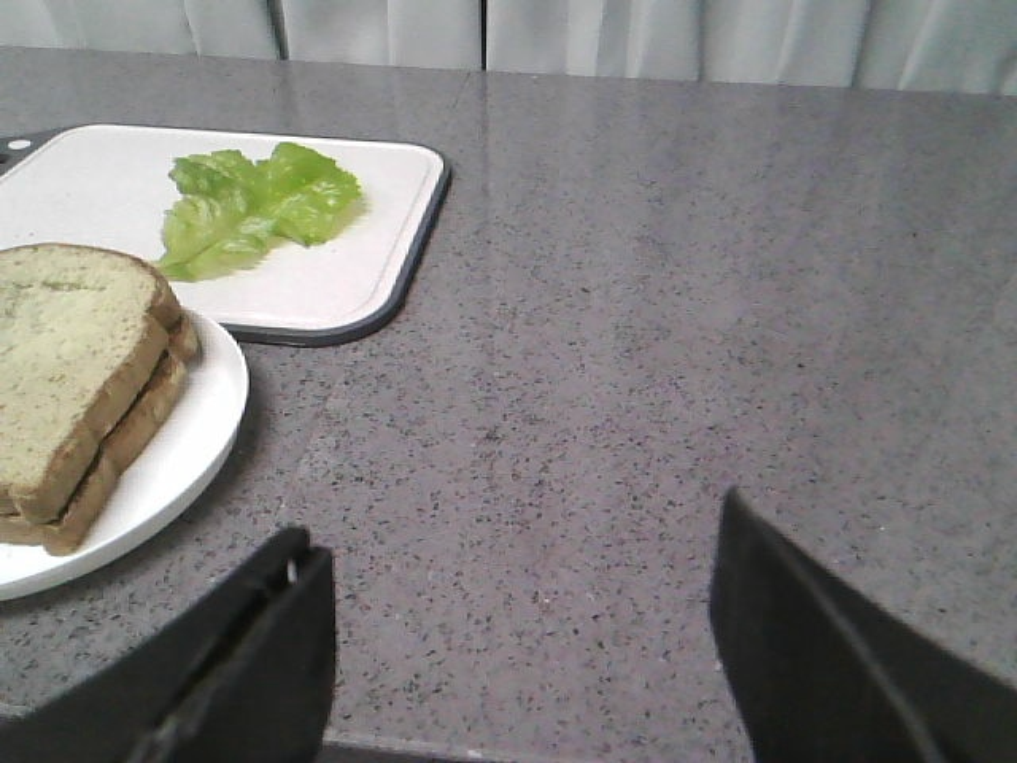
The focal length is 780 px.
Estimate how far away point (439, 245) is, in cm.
50.3
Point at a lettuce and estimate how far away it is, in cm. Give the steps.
Pixel: (255, 207)
Edge pixels: (163, 223), (361, 190)
Apparent span = √((361 - 163)² + (223 - 190)²) = 201 px
True span ≈ 12.2 cm
Distance = focal length · true span / apparent span = 780 · 12.2 / 201 = 47.3 cm
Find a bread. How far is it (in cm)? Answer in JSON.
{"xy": [70, 367], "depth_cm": 31.8}
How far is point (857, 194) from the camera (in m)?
0.560
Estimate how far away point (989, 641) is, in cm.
28.9
